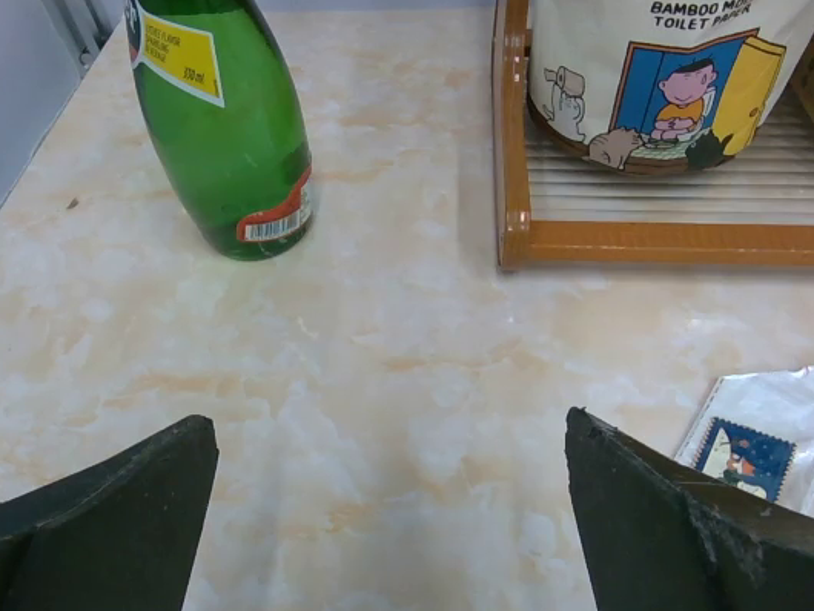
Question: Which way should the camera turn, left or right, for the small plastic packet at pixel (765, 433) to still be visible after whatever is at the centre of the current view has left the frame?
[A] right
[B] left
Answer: A

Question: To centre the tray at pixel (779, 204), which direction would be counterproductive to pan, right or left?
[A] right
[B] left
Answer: B

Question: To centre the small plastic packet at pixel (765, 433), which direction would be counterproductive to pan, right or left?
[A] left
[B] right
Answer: A

